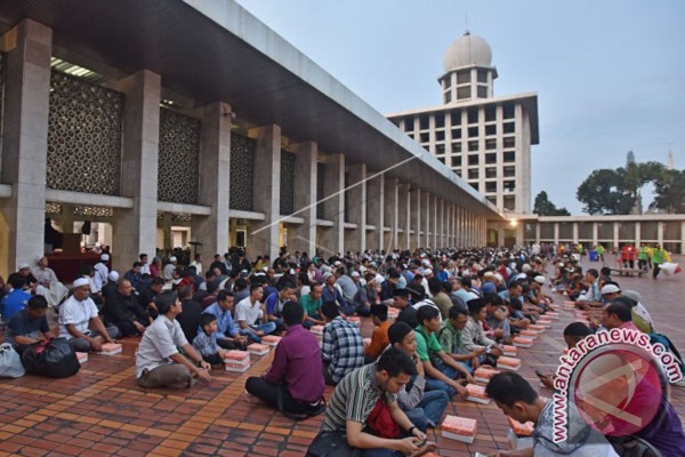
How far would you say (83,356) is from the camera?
16.3 feet

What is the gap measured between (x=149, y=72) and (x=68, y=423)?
10.1m

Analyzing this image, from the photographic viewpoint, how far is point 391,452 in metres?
2.50

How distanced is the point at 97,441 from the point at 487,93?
6475 cm

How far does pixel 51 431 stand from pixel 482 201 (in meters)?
38.1

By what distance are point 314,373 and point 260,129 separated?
1397 cm

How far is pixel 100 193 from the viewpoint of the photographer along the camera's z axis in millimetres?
10578

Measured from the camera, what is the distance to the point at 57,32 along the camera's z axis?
30.1 feet

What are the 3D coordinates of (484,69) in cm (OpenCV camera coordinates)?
(2162, -2413, 5953)

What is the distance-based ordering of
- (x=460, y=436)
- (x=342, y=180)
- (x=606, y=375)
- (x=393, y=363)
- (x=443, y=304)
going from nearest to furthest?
1. (x=606, y=375)
2. (x=393, y=363)
3. (x=460, y=436)
4. (x=443, y=304)
5. (x=342, y=180)

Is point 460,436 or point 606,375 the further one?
point 460,436

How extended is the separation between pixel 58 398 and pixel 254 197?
12.5 metres

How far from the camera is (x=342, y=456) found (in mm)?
2410

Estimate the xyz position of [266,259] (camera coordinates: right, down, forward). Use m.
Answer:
(-2.51, 1.02, 12.91)

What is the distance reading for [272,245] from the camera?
15773 mm

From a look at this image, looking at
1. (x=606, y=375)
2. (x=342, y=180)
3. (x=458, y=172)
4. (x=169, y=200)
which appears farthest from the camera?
(x=458, y=172)

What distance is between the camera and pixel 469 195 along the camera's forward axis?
1315 inches

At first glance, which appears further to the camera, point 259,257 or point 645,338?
point 259,257

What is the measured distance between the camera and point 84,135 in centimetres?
1036

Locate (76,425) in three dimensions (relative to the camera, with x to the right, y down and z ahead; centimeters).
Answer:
(-228, 169, 335)

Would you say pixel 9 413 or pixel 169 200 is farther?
pixel 169 200

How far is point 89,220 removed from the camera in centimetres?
1716

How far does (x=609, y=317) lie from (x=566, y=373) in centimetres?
265
